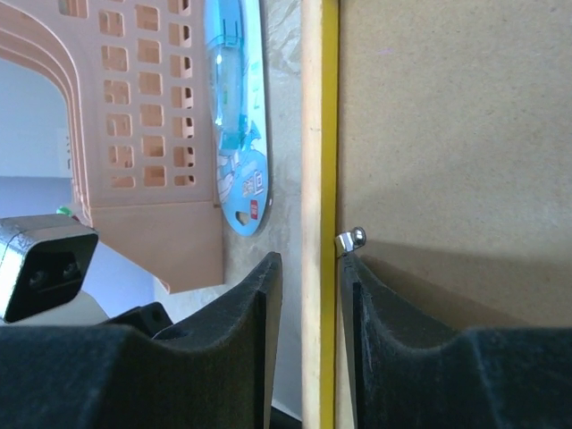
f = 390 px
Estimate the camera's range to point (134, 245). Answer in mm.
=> about 271 mm
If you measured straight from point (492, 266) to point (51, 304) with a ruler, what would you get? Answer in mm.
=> about 203 mm
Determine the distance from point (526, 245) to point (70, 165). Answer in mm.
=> about 507 mm
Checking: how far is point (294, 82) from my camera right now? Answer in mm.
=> about 197 mm
